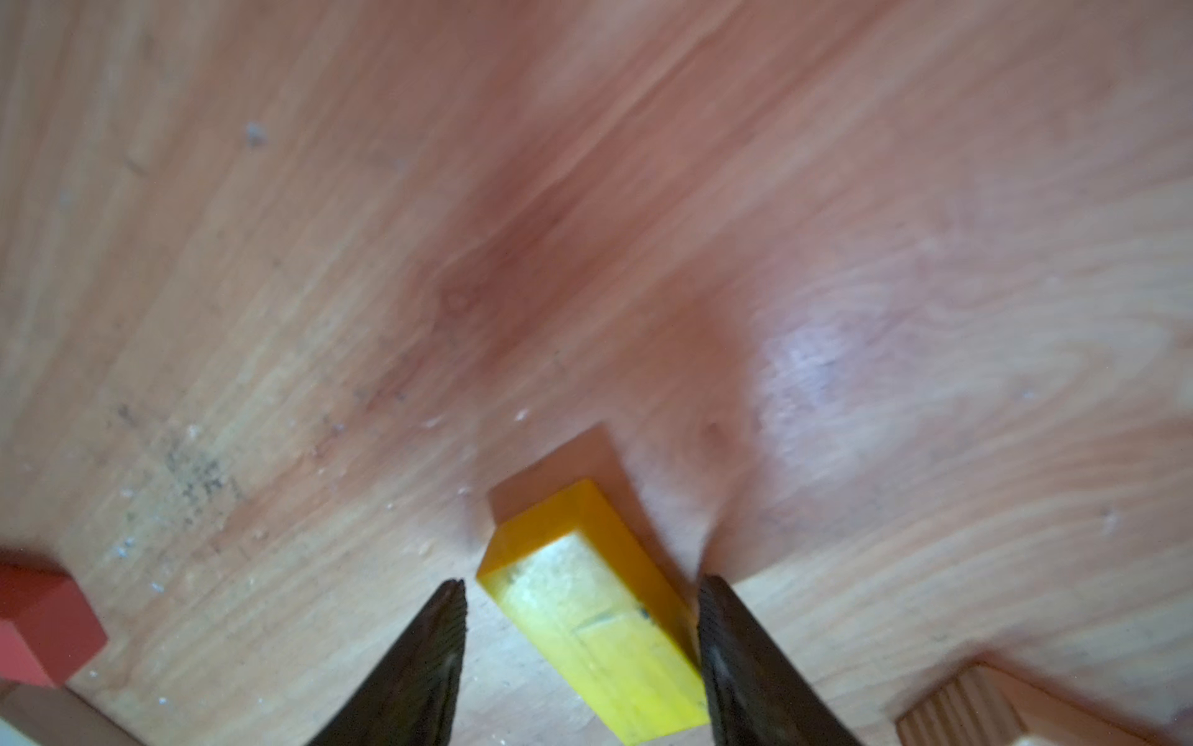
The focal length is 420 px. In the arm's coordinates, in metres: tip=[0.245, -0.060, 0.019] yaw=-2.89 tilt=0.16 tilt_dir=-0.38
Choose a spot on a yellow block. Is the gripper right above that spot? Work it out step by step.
Yellow block: pixel (569, 576)
Where the gripper would land: (587, 602)
Error right in the picture ≈ -0.003 m
Error up in the picture ≈ 0.012 m
Picture right, in the arm's axes = (cos(yaw), sin(yaw)) = (cos(-2.89), sin(-2.89)) = (-0.969, -0.249)
Picture up, in the arm's axes = (-sin(yaw), cos(yaw)) = (0.249, -0.969)
Move = error right × picture right + error up × picture up = -0.003 × (-0.969, -0.249) + 0.012 × (0.249, -0.969) = (0.006, -0.011) m
Target = tip + move = (0.245, -0.060) + (0.006, -0.011) = (0.251, -0.071) m
Distance to move = √(0.006² + (-0.011)²) = 0.013 m
Lined up (within 0.02 m)? 0.013 < 0.02, so yes
